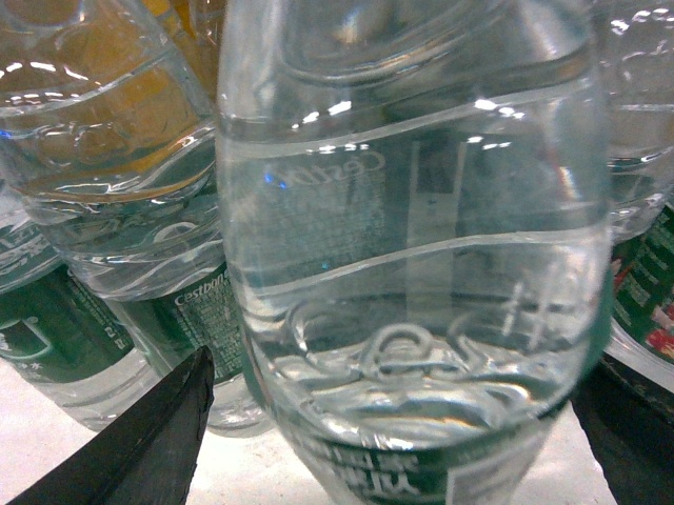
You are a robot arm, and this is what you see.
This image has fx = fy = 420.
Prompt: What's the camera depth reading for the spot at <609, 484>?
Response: 8.5 centimetres

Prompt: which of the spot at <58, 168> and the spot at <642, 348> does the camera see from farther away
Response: The spot at <642, 348>

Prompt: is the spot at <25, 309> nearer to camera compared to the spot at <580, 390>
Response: No

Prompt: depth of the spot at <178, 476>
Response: 8.1 centimetres

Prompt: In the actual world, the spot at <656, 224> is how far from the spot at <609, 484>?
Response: 8.5 centimetres

